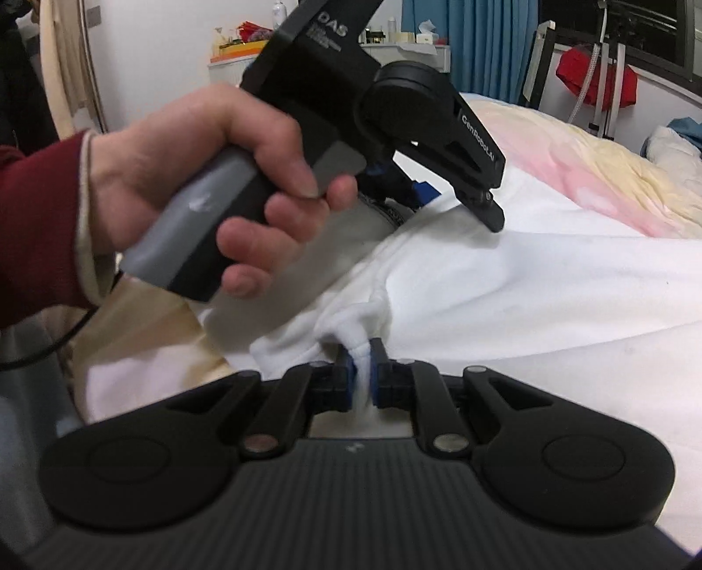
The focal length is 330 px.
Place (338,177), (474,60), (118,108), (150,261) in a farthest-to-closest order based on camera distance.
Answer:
(474,60)
(118,108)
(338,177)
(150,261)

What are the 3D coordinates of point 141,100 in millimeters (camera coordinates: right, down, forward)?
(-1013, -820, 1119)

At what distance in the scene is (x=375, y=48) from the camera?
51.60 inches

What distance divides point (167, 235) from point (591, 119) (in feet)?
5.38

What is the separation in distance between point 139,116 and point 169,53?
335 mm

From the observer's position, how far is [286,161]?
128mm

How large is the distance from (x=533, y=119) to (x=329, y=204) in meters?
0.53

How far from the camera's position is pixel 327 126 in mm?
142

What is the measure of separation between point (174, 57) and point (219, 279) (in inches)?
63.28

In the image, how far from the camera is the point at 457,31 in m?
1.47

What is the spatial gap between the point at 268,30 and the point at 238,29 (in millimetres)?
162

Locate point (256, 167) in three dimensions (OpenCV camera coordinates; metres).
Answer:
(-0.044, -0.047, 0.133)

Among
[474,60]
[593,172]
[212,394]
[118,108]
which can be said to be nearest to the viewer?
[212,394]

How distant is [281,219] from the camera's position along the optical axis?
0.14m

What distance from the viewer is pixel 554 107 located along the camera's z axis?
4.162ft

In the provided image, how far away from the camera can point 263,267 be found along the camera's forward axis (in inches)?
5.59

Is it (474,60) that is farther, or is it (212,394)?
(474,60)

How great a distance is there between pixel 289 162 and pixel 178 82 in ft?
5.23

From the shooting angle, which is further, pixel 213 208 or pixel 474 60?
pixel 474 60

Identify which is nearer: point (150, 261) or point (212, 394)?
point (212, 394)

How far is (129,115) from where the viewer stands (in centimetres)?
112.4

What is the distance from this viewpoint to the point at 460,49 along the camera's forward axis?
1530 millimetres

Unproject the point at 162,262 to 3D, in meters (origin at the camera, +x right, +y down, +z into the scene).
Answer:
(-0.083, -0.005, 0.122)
